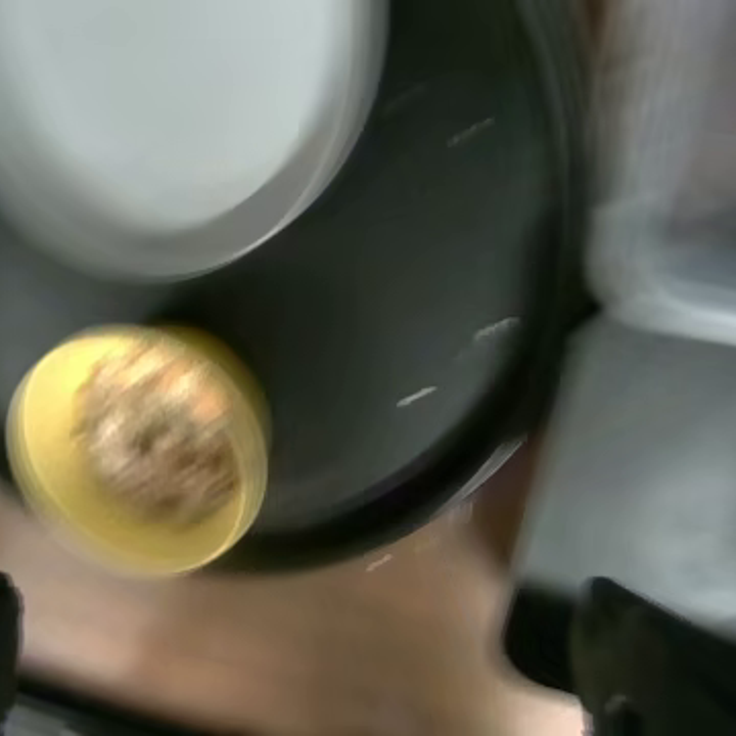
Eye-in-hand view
Is the yellow bowl located at (135, 450) still farther away than 0.4 meters along the line the tool tip is pointing? Yes or no? no
Looking at the image, is the yellow bowl located at (135, 450) situated on the gripper's left or right? Reply in plain English. left
